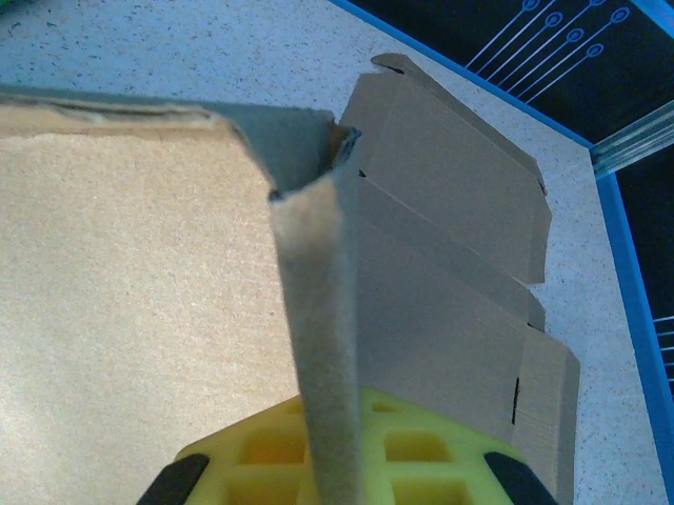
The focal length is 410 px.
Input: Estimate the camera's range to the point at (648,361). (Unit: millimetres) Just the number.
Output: 487
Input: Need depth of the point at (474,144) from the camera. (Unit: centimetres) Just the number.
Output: 42.6
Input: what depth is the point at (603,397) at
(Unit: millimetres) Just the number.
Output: 408
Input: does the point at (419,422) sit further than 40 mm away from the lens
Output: Yes.
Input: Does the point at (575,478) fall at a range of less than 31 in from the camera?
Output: Yes.
